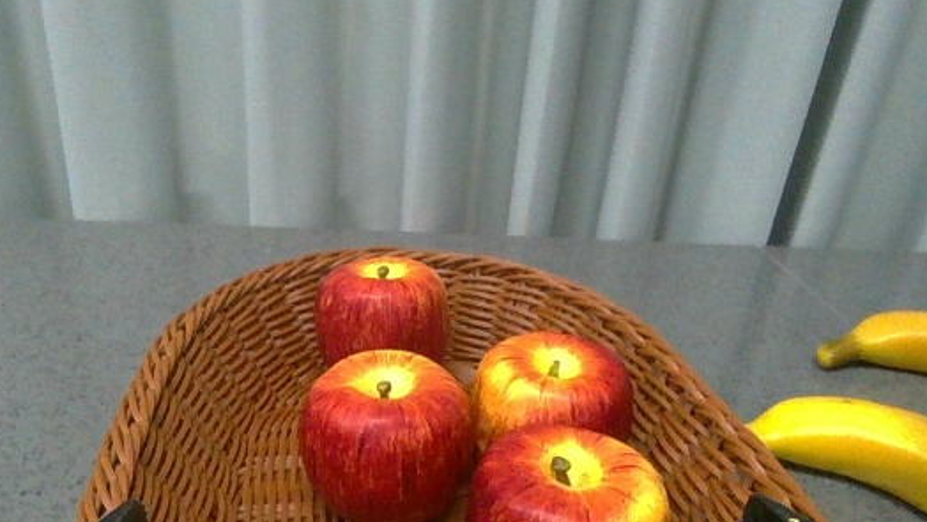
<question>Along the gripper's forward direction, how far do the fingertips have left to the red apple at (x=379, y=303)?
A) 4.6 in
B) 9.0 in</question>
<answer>B</answer>
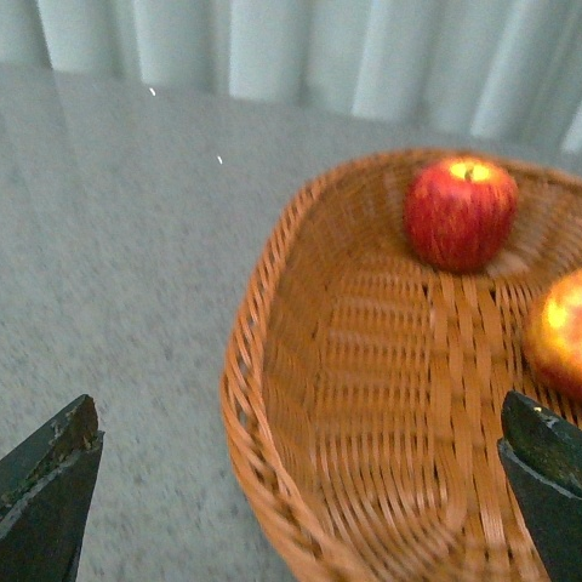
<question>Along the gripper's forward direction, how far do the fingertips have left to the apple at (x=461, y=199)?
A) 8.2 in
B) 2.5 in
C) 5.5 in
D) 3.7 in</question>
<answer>A</answer>
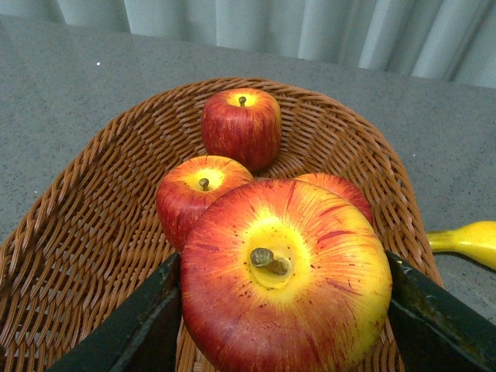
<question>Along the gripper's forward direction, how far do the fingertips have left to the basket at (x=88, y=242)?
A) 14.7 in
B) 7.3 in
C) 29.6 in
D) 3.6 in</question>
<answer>D</answer>
